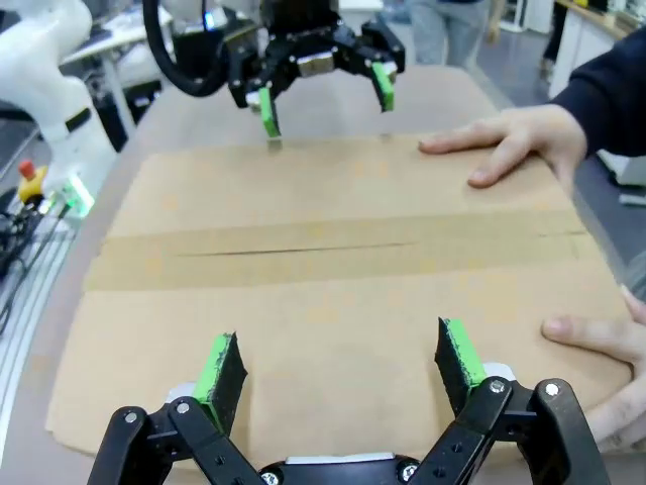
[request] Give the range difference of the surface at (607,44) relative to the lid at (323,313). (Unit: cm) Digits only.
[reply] 118.2
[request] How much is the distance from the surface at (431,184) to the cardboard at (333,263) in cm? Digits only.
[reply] 10.0
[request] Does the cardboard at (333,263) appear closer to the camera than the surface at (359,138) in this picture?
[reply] Yes
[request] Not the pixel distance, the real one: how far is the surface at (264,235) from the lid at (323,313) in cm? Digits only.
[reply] 7.3
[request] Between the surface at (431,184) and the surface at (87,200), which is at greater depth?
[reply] surface at (87,200)
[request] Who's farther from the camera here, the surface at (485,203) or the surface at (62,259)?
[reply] surface at (62,259)
